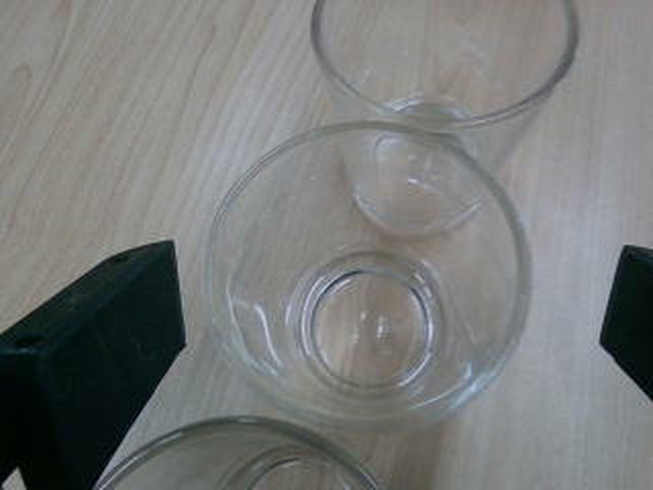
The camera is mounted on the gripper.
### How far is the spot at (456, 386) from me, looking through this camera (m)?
The camera is 0.164 metres from the spot at (456, 386).

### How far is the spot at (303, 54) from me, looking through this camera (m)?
The camera is 0.232 metres from the spot at (303, 54).

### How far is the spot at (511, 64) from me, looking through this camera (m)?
The camera is 0.212 metres from the spot at (511, 64).

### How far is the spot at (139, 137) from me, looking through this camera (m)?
The camera is 0.223 metres from the spot at (139, 137).

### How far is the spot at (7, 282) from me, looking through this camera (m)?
The camera is 0.203 metres from the spot at (7, 282).

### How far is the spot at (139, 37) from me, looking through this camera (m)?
The camera is 0.248 metres from the spot at (139, 37).

